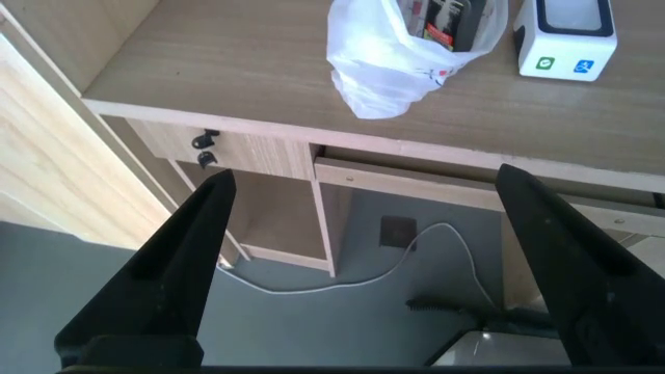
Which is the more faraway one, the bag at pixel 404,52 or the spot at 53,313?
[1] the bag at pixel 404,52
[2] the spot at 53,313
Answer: [2]
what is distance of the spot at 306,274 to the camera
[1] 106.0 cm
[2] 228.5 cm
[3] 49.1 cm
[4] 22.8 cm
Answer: [1]
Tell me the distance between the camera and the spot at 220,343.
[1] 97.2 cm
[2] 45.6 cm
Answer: [1]
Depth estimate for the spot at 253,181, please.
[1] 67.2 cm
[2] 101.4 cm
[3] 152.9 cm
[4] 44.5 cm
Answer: [2]
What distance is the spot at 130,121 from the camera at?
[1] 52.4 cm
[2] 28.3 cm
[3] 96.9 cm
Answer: [1]
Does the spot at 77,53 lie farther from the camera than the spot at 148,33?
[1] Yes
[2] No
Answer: [2]
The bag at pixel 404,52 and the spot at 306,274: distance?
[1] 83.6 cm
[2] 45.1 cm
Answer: [1]
